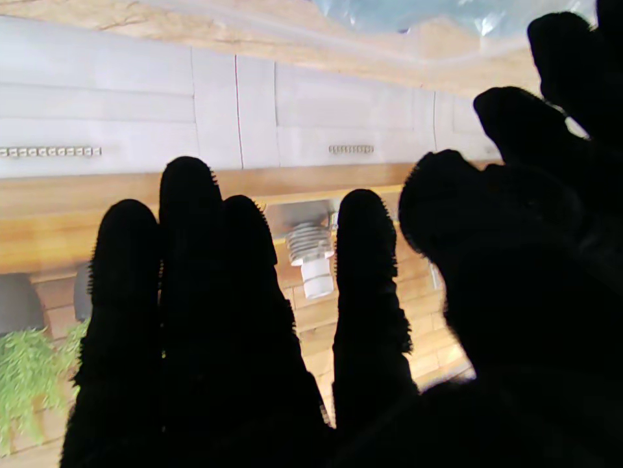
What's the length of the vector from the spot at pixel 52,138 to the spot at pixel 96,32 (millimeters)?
about 101 millimeters
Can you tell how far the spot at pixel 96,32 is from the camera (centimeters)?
about 28.9 centimeters
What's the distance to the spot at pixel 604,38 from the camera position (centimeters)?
about 12.8 centimeters
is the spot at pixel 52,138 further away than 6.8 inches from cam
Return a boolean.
true
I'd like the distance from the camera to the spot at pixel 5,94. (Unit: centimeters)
about 26.2 centimeters
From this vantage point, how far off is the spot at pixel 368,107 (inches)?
about 20.3 inches
